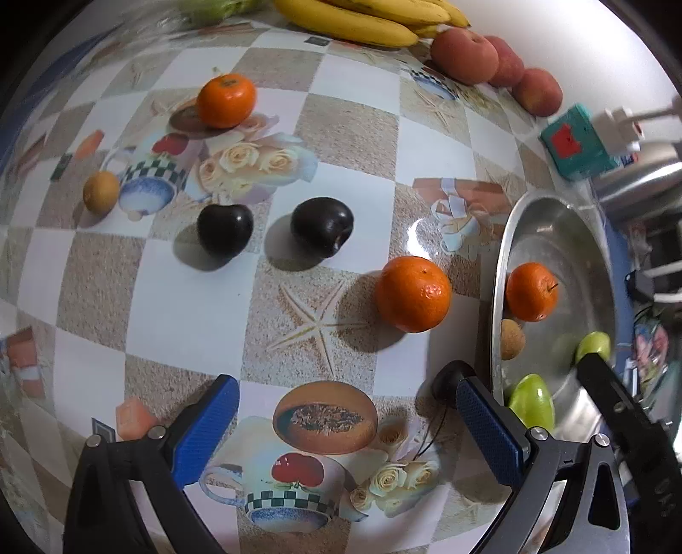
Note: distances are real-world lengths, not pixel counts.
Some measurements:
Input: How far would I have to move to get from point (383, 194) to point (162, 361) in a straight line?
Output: My estimate is 15 cm.
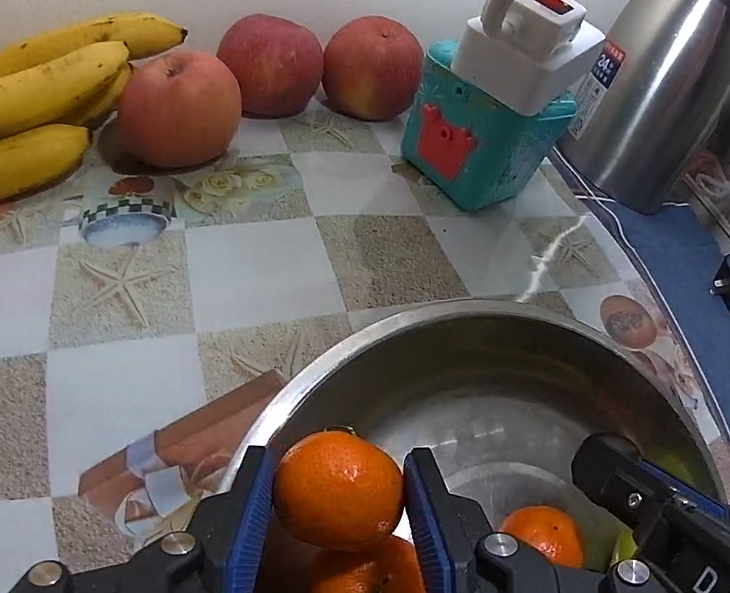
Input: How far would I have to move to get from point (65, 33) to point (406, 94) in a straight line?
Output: My estimate is 24 cm.
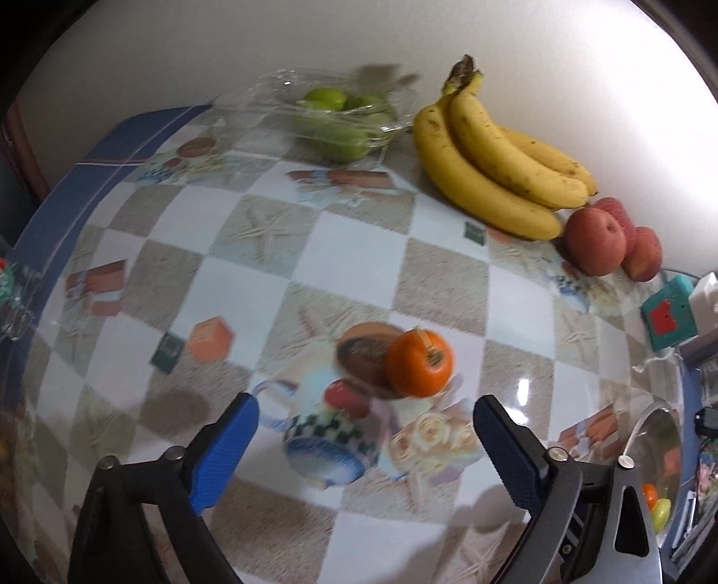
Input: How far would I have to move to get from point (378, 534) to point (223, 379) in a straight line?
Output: My estimate is 13 cm.
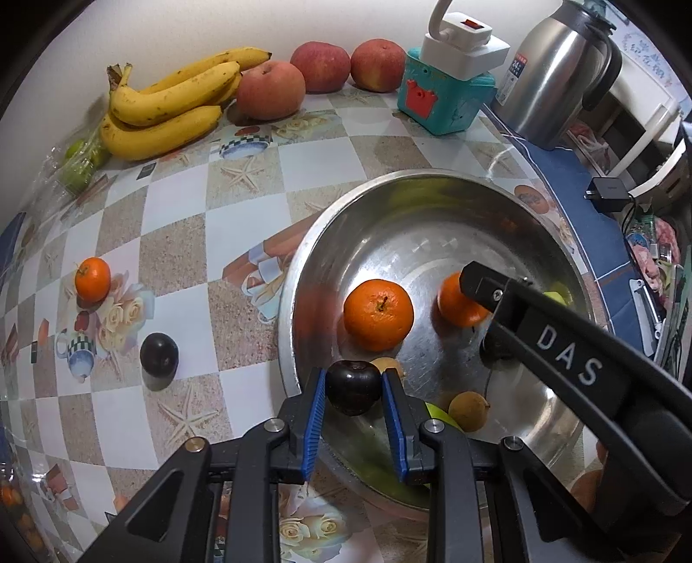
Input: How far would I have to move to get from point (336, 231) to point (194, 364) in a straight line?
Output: My estimate is 12 cm.
